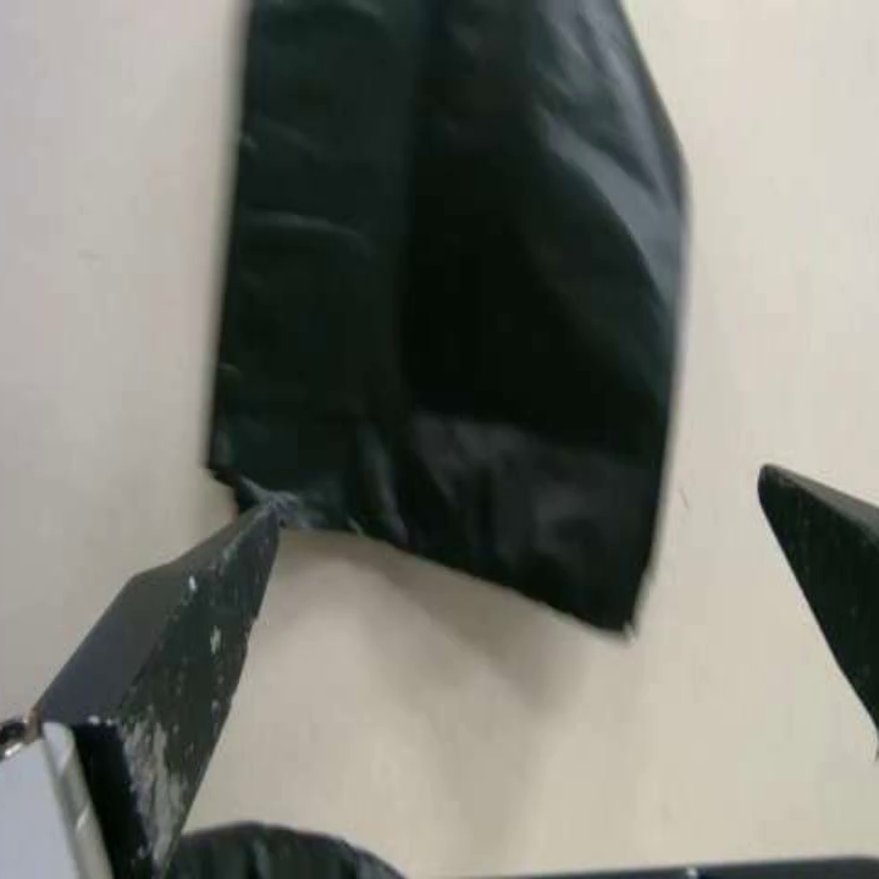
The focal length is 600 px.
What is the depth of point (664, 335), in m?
0.329
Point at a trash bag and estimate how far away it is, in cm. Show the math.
Location: (443, 386)
Edge pixels: (225, 279), (677, 321)
Apparent span = √((677 − 225)² + (321 − 279)²) = 454 px
Real span ≈ 29.1 cm
Distance from the camera = focal length × real span / apparent span = 600 × 29.1 / 454 = 38.5 cm
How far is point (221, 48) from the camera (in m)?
0.455
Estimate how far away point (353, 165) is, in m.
0.390
